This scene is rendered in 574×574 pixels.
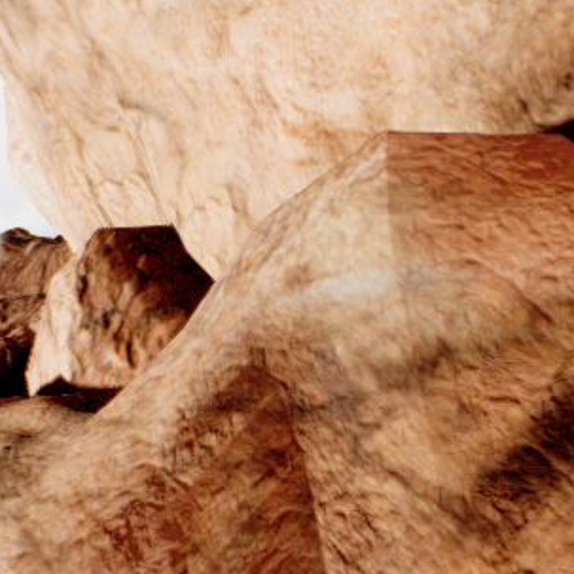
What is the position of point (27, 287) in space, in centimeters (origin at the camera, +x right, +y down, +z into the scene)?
(-1498, 36, 3660)

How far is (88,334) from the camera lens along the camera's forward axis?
8.75 m

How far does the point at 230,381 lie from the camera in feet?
14.2

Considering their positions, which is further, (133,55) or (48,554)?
(133,55)

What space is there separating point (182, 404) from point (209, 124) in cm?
453

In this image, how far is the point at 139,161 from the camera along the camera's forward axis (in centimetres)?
1103

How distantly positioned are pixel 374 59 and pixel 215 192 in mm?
2716

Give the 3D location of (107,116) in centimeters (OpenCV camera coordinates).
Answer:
(-301, -273, 1122)

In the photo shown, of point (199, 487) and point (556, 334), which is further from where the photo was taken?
point (199, 487)

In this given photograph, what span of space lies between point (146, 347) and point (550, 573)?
615 centimetres

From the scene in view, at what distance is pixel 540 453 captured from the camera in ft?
11.6

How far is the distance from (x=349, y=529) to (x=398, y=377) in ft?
3.65

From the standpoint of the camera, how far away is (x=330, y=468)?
4123mm

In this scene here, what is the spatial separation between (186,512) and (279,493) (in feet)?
2.25

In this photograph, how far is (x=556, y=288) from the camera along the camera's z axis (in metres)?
3.73

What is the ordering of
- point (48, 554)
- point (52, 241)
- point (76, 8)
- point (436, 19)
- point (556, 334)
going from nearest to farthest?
1. point (556, 334)
2. point (48, 554)
3. point (436, 19)
4. point (76, 8)
5. point (52, 241)

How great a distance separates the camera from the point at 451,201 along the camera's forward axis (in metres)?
3.96

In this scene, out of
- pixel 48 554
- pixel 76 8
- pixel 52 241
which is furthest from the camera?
pixel 52 241

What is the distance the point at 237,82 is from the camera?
7.55 metres

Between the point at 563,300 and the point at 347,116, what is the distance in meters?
3.34

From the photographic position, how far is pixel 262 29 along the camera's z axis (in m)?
7.50

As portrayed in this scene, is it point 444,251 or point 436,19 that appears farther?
point 436,19

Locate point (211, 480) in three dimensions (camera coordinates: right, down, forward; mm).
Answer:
(-546, 1410, 4225)
